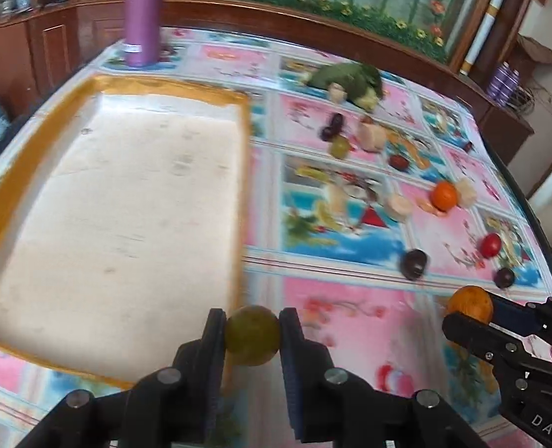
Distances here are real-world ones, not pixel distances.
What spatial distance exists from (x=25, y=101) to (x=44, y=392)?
157.6cm

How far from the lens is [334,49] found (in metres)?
1.157

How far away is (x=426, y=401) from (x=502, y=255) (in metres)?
0.367

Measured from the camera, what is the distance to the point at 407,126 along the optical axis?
0.470m

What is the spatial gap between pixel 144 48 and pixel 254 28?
0.898 m

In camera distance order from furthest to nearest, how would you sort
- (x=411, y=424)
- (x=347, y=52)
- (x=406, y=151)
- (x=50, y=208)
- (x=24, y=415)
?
1. (x=347, y=52)
2. (x=406, y=151)
3. (x=50, y=208)
4. (x=24, y=415)
5. (x=411, y=424)

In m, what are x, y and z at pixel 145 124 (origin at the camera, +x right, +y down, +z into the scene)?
(-0.139, -0.110, 0.297)

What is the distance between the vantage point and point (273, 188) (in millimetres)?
283

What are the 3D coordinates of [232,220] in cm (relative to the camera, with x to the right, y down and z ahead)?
(-3.5, -0.3, 24.4)

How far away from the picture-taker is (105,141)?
26.7 centimetres

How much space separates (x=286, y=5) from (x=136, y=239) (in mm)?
1256

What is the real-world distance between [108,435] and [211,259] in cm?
16.1

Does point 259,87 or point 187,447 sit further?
point 259,87

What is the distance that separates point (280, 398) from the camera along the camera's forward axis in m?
0.166

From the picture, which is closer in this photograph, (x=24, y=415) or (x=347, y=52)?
(x=24, y=415)

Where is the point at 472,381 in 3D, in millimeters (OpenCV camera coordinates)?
(176, 133, 199)

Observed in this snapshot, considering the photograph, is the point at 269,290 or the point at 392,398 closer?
the point at 392,398

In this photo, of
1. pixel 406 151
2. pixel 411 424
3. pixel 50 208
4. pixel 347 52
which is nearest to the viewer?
pixel 411 424

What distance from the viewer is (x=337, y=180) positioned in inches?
12.36

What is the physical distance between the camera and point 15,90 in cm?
96.7

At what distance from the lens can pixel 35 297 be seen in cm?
15.8

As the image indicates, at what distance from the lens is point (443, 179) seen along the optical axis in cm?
38.9

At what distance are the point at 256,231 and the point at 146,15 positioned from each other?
0.376 metres
